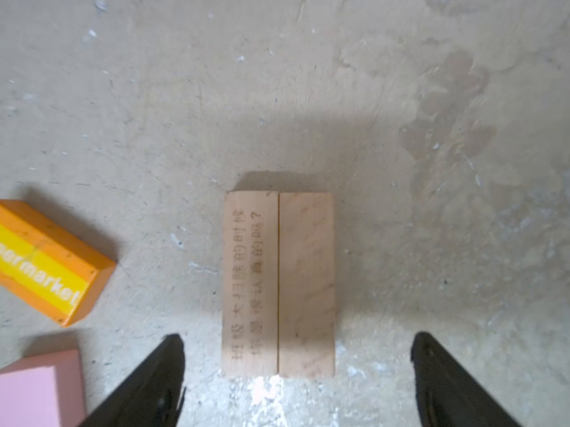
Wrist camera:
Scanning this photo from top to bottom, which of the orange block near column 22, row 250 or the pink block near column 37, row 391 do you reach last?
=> The pink block.
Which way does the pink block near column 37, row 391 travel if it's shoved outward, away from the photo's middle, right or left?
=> Left.
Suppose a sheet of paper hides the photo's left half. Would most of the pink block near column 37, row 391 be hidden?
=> Yes.
